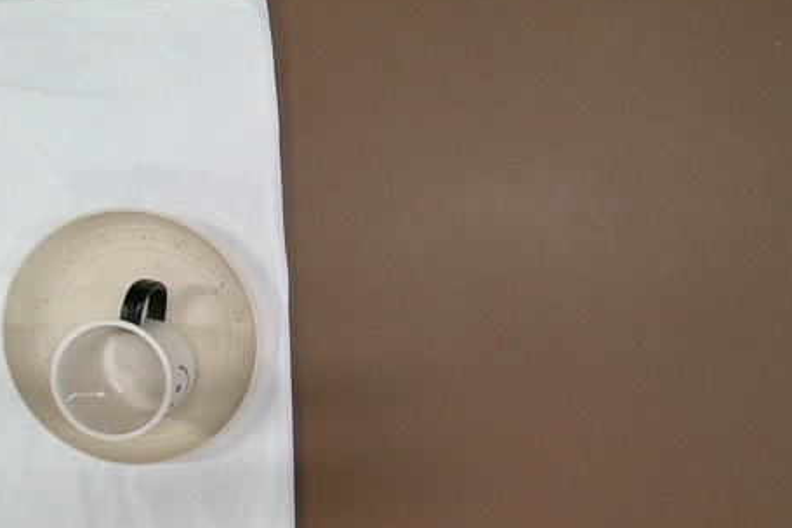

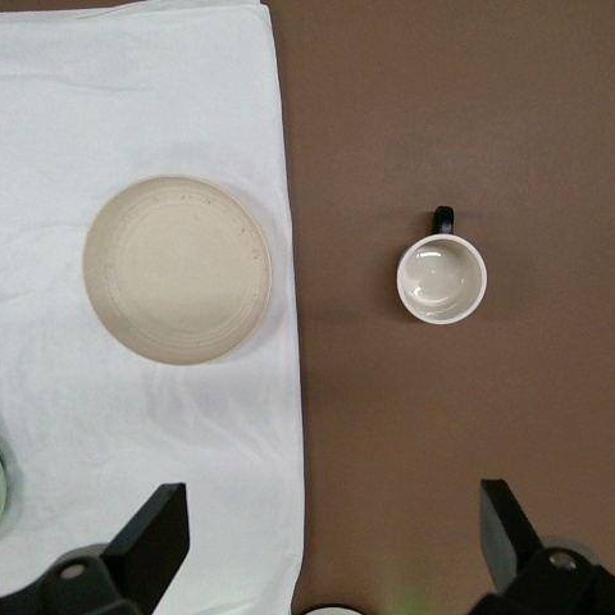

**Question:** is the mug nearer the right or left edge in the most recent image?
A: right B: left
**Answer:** A: right

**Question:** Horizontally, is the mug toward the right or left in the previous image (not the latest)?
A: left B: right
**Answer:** A: left

